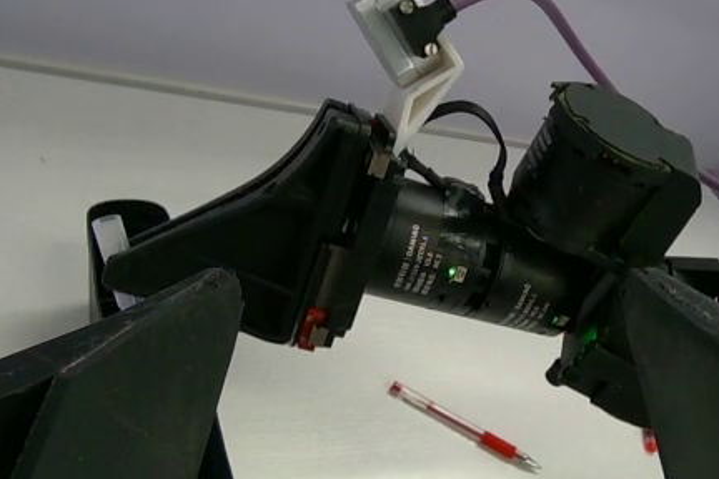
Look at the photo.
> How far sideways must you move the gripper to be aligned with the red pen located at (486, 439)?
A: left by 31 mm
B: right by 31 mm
B
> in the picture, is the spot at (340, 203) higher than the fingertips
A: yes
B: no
A
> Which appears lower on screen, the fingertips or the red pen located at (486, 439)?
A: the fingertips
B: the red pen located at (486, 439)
B
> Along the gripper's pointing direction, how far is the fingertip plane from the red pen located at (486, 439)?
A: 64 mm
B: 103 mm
B
